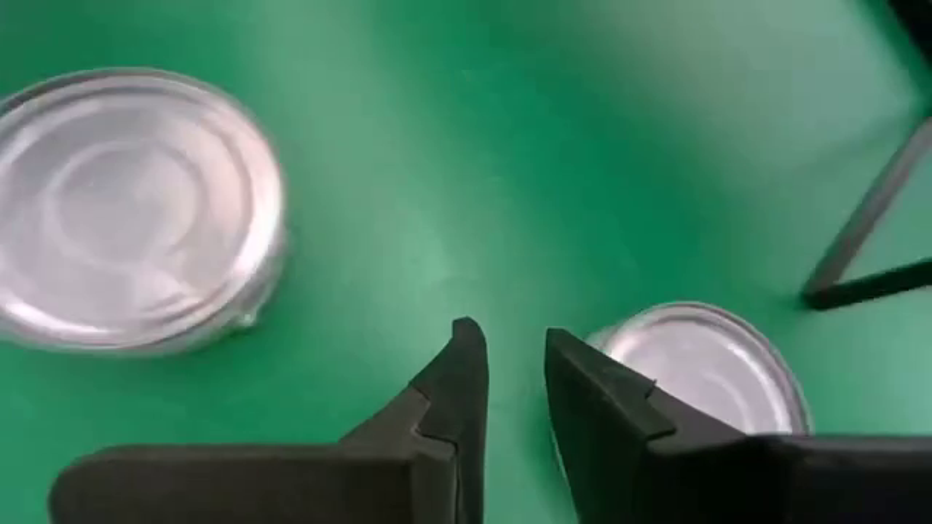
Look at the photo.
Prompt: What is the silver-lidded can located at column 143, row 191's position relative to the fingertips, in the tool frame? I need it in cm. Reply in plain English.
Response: I'd say 10.7 cm left, 2.8 cm up and 4.1 cm forward.

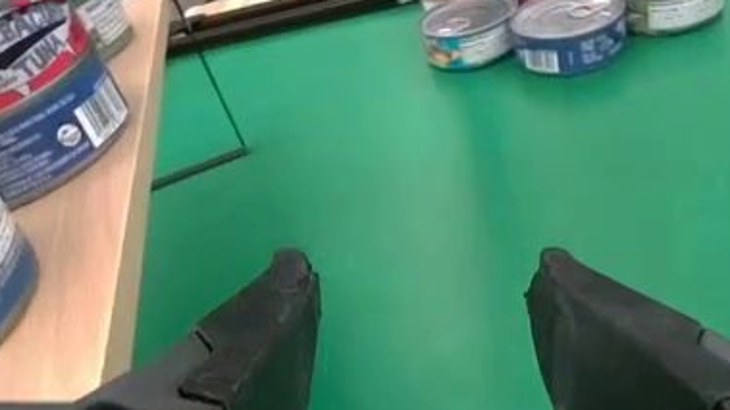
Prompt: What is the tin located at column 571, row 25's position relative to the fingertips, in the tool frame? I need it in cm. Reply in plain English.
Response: I'd say 14.3 cm right, 0.0 cm up and 37.8 cm forward.

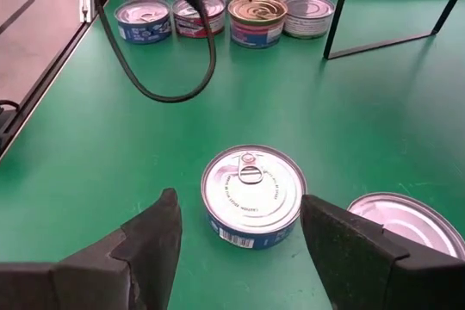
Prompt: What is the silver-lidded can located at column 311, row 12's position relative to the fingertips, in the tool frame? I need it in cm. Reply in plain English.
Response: I'd say 13.5 cm right, 11.5 cm up and 39.0 cm forward.

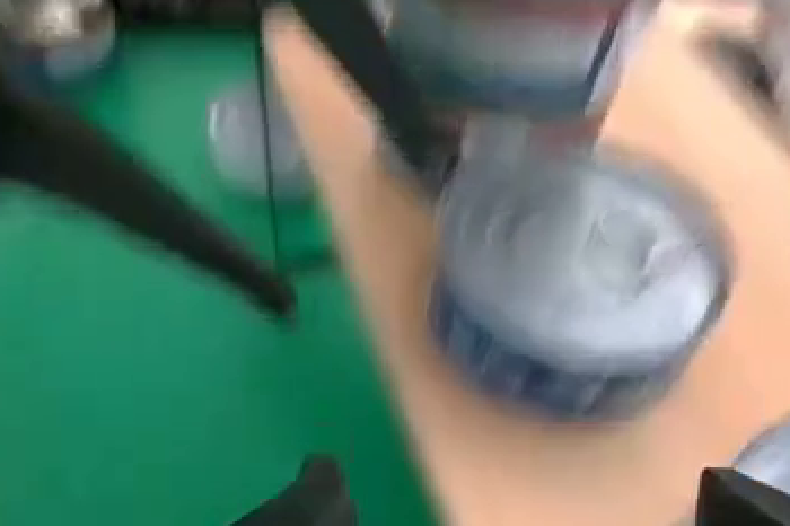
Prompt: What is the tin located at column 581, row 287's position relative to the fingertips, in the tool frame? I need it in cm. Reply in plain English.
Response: I'd say 2.0 cm right, 0.6 cm up and 9.7 cm forward.

